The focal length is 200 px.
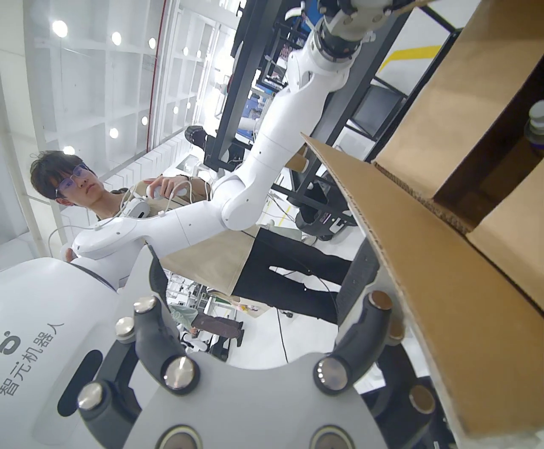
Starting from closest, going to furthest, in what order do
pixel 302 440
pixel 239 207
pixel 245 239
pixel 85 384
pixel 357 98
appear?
pixel 302 440
pixel 85 384
pixel 239 207
pixel 357 98
pixel 245 239

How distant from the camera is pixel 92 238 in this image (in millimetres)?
365

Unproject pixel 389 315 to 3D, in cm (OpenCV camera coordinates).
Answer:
(4.0, 3.1, 6.8)

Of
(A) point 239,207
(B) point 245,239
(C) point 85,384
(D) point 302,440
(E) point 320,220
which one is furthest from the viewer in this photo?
(E) point 320,220

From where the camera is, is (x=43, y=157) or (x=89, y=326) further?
(x=43, y=157)

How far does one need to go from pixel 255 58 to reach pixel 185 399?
2.639 ft

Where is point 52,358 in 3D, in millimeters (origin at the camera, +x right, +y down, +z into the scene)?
(-218, 136, 189)

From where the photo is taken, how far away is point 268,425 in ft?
0.154

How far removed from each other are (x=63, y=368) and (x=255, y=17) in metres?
0.744

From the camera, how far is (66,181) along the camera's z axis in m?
0.651

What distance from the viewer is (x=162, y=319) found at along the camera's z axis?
0.073 m

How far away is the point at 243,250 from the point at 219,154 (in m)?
0.393

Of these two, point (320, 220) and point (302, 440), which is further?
point (320, 220)

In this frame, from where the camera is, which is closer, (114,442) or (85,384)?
(114,442)

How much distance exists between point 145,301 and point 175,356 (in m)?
0.026

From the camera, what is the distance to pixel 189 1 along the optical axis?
347.8 cm

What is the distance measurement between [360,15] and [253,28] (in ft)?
1.309

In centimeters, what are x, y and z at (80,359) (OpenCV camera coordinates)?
(-20.8, 15.1, 21.2)

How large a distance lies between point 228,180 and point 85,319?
33.9cm

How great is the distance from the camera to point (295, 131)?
1.263 feet

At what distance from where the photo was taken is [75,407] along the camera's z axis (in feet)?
0.633

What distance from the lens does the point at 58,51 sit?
2.579 metres

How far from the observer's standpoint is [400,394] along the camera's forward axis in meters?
0.063
